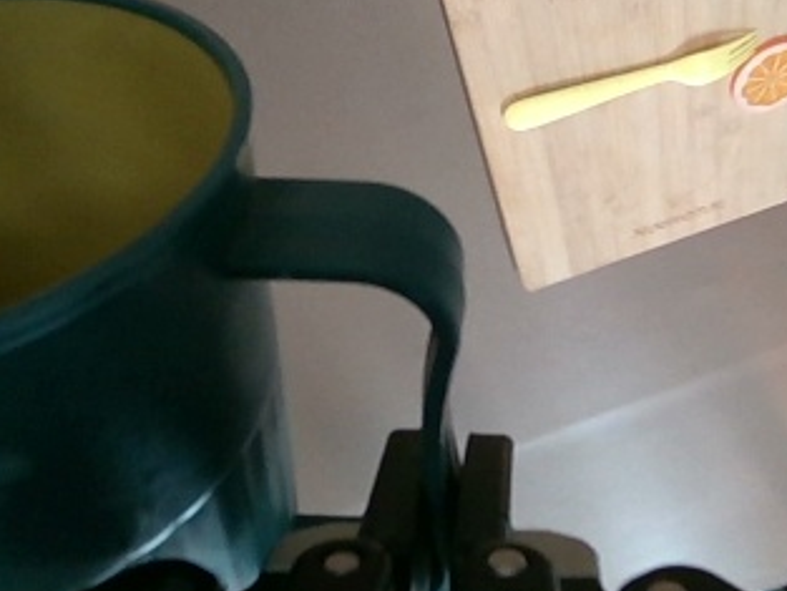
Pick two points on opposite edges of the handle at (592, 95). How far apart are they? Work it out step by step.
Physical span ≈ 10.0 cm
Endpoints: (504, 119), (666, 76)
Span in the image = sqrt((666 - 504)^2 + (119 - 76)^2) = 168 px
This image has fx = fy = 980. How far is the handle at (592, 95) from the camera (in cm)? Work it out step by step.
Distance = focal length * physical span / span in the image = 980 * 10.0 / 168 = 58.3 cm
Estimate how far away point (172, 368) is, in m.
0.112
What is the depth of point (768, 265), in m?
0.807
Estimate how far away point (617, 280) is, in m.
0.756
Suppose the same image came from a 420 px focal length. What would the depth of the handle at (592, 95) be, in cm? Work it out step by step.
Distance = focal length * physical span / span in the image = 420 * 10.0 / 168 = 25.0 cm
